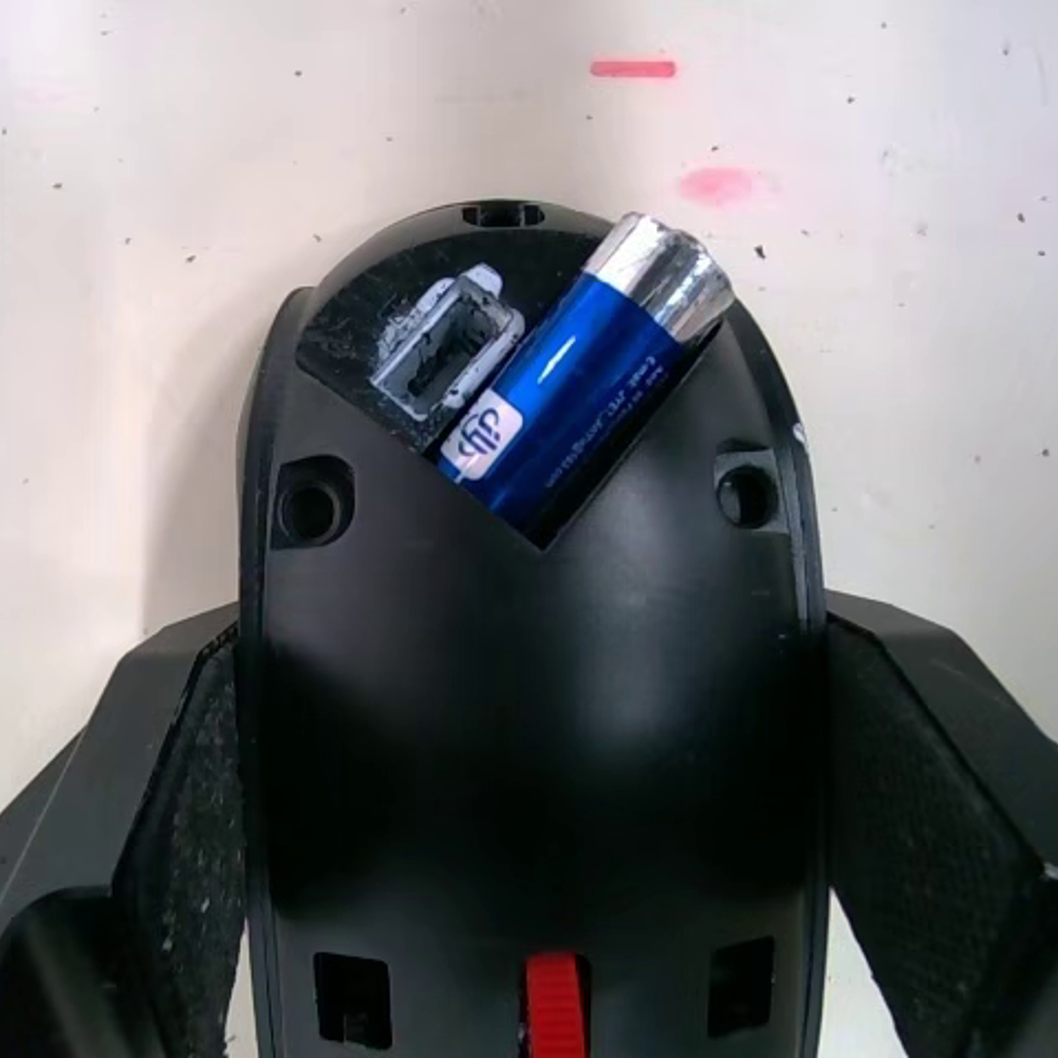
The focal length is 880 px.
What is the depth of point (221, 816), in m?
0.075
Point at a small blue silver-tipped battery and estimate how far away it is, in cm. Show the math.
Location: (651, 292)
Edge pixels: (484, 499), (693, 240)
Size in pixels = sqrt((693 - 484)^2 + (499 - 240)^2) = 333 px
Real size ≈ 3.2 cm
Distance from the camera = focal length * real size / size in pixels = 880 * 3.2 / 333 = 8.5 cm
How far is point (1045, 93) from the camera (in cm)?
11.3
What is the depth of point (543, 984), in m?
0.078
